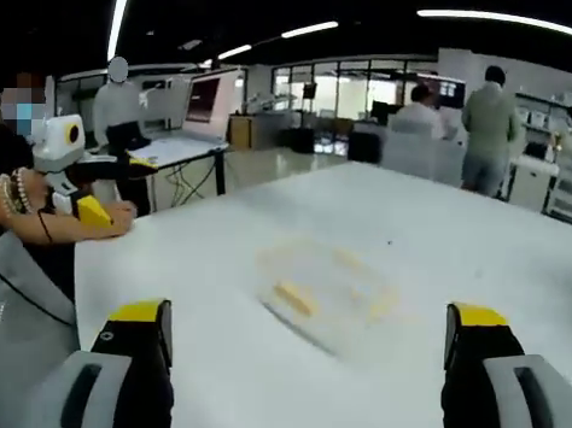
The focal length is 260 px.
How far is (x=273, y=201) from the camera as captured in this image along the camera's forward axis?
73.5 centimetres

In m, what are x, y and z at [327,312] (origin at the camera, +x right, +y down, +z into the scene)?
(0.058, 0.143, 0.346)

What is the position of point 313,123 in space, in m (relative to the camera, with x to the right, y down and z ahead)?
(0.601, -2.036, 5.486)

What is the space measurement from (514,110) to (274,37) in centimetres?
513.6

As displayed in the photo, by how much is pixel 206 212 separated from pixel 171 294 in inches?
12.65

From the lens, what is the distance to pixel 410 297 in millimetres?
359

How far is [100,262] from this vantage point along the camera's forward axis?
16.71 inches

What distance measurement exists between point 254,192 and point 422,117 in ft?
6.56

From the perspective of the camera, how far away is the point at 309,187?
33.57 inches

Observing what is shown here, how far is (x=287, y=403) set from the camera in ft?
0.71

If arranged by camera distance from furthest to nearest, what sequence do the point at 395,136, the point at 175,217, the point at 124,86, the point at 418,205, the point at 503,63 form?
the point at 503,63 → the point at 124,86 → the point at 395,136 → the point at 418,205 → the point at 175,217

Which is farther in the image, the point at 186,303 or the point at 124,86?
the point at 124,86

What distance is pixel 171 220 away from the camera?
0.62 meters

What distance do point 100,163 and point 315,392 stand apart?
1.318 feet

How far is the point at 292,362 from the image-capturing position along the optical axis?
0.886ft

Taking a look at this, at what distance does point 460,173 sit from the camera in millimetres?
1133

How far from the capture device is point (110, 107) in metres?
1.80

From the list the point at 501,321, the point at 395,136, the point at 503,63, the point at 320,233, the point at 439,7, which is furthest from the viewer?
the point at 503,63

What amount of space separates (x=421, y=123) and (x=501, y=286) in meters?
2.11

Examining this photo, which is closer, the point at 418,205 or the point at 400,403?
the point at 400,403

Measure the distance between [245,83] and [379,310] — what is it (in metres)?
6.18

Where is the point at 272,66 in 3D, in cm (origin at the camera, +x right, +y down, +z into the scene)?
(-39.3, -362.1, 557.1)

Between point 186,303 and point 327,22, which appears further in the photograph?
point 327,22
